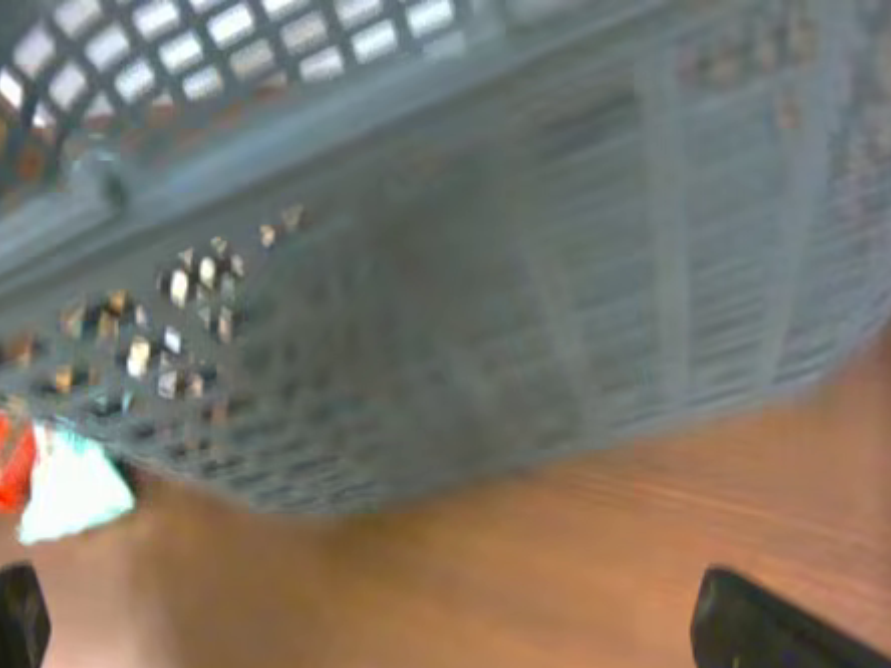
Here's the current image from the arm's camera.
Query: In the gripper's own coordinates, how far up or down is the basket at (x=370, y=249) from its approach axis in inches?
Result: up: 0.9 inches
Query: How far forward along the gripper's axis does the basket at (x=370, y=249) sit relative to the gripper's fingertips in inches?
Result: about 4.4 inches
